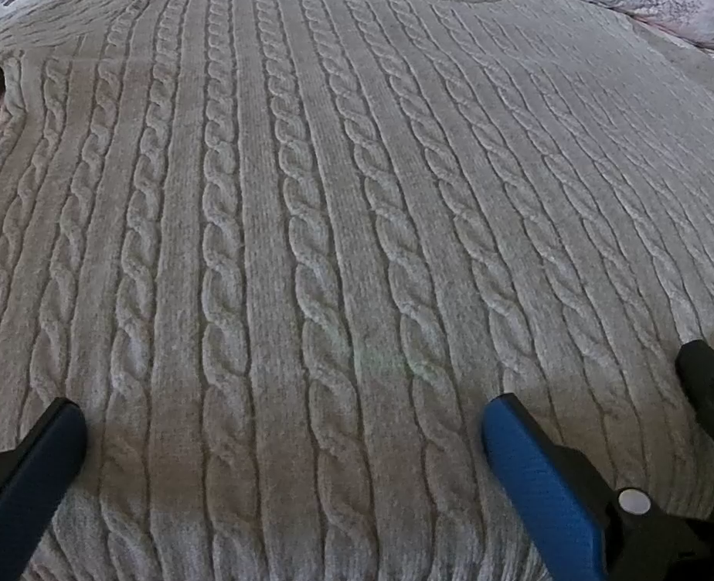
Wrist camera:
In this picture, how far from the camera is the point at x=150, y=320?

0.116 metres

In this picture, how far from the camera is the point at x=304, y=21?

0.236 metres

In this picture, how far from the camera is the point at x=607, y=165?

0.183 metres

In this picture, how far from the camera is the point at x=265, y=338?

0.117 metres

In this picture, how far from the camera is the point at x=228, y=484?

0.095 metres

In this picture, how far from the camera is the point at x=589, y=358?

0.124 metres

